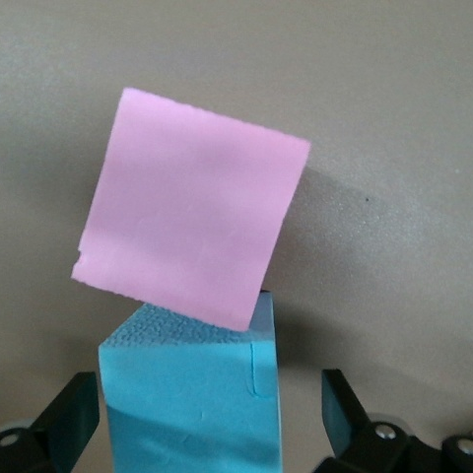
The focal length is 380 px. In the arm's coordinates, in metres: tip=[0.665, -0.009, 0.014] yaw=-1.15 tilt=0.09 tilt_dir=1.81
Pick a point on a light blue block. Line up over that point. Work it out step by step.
Light blue block: pixel (190, 384)
Where the gripper would land: (210, 376)
Error right in the image: about 0.001 m
Error up in the image: about 0.018 m (measured parallel to the ground, though from here the point appears below the landing spot)
Image right, in the arm's axes = (cos(yaw), sin(yaw)) = (cos(-1.15), sin(-1.15)) = (0.408, -0.913)
Image up, in the arm's axes = (-sin(yaw), cos(yaw)) = (0.913, 0.408)
Move = error right * image right + error up * image up = 0.001 * (0.408, -0.913) + 0.018 * (0.913, 0.408) = (0.017, 0.006) m
New position = tip + move = (0.665, -0.009) + (0.017, 0.006) = (0.682, -0.003) m
Length of the move = sqrt(0.017^2 + 0.006^2) = 0.018 m
Lined up to begin with (within 0.02 m)? 0.018 < 0.02, so yes
